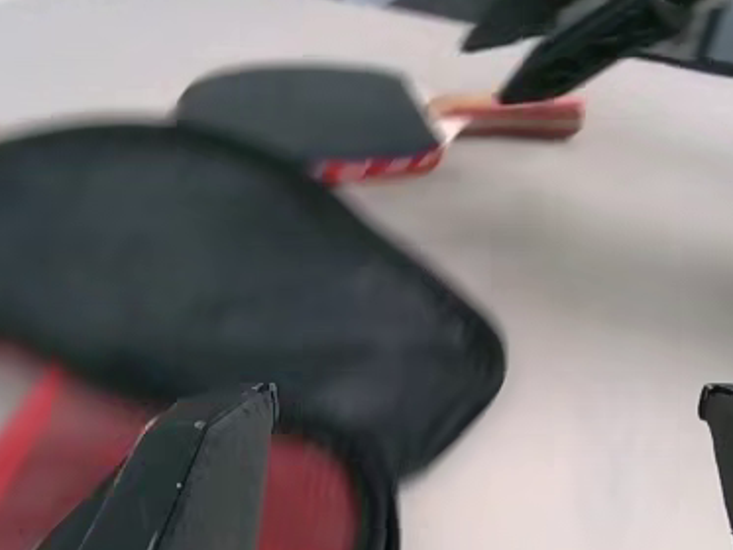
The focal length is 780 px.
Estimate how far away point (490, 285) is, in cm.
36.2
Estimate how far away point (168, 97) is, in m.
0.487
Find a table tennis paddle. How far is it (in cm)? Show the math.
Pixel: (403, 124)
Edges: (177, 118), (571, 135)
Apparent size = √((571 − 177)² + (135 − 118)²) = 394 px
Physical size ≈ 24.7 cm
Distance from the camera = focal length × physical size / apparent size = 780 × 24.7 / 394 = 48.9 cm
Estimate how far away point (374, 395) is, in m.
0.285
